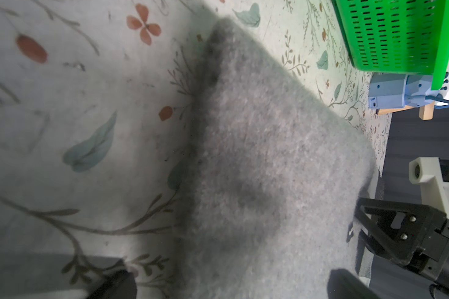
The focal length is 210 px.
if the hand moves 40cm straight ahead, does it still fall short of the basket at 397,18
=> No.
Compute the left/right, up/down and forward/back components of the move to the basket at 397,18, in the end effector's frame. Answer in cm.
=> 16.6 right, 11.7 up and 17.9 forward
